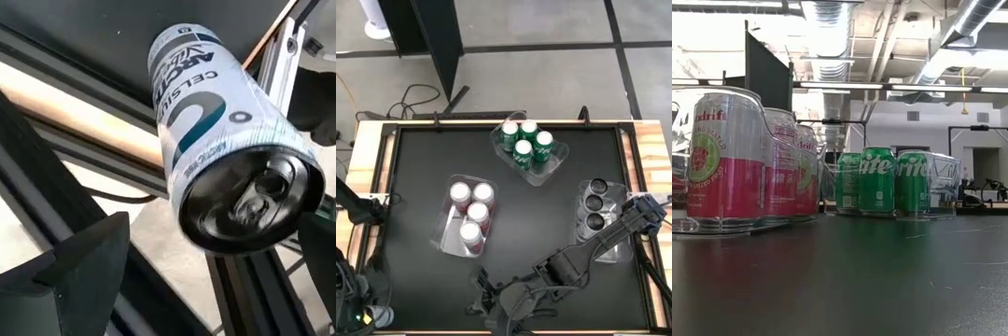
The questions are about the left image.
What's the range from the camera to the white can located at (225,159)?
3.8 in
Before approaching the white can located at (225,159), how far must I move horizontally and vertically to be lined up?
Right by 0.1 in / up by 1.0 in
